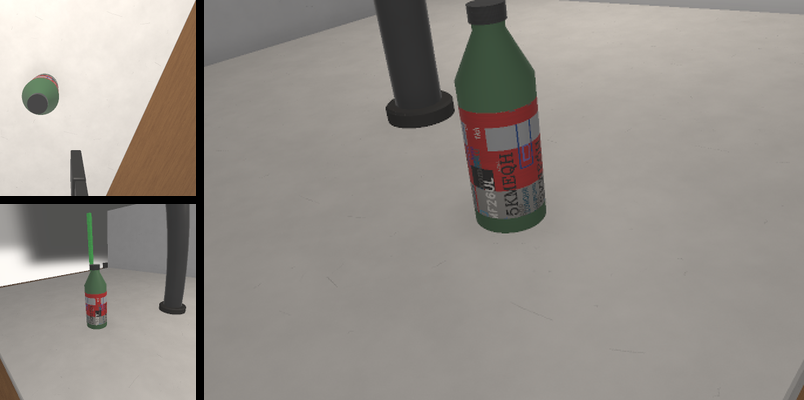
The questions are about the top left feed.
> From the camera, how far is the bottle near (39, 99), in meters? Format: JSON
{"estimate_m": 0.269}
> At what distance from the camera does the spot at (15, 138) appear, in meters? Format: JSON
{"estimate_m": 0.455}
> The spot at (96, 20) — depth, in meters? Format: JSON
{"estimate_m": 0.447}
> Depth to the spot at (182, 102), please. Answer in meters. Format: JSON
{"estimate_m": 1.426}
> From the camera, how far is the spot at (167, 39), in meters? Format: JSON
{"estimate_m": 0.490}
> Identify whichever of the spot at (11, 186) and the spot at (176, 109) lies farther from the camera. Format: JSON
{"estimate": "spot at (176, 109)"}
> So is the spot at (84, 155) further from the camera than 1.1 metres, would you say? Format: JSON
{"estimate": false}
